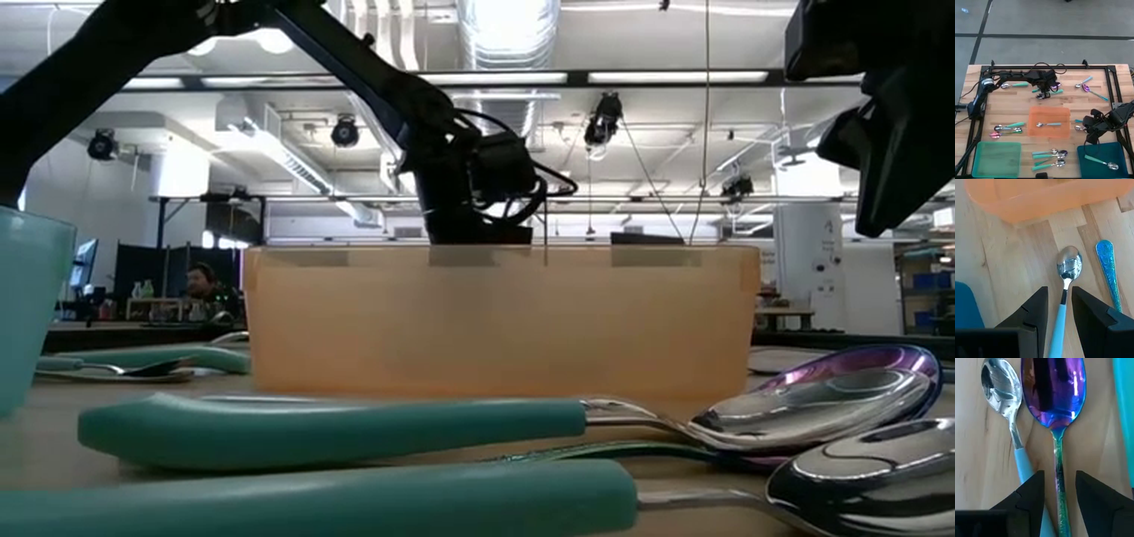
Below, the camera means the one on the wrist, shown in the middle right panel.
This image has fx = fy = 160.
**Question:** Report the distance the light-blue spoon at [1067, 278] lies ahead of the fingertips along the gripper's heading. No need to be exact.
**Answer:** Still 0.08 metres.

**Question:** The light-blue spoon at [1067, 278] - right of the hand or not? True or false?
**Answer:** true

